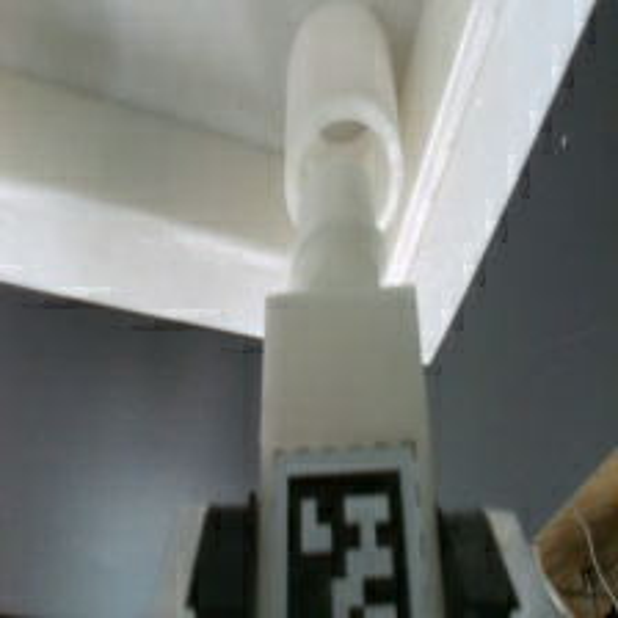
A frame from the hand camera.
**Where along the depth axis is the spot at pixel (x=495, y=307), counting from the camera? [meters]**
Around 0.193 m

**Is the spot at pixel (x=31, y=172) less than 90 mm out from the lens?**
No

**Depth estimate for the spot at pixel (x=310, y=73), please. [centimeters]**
Around 11.8 cm

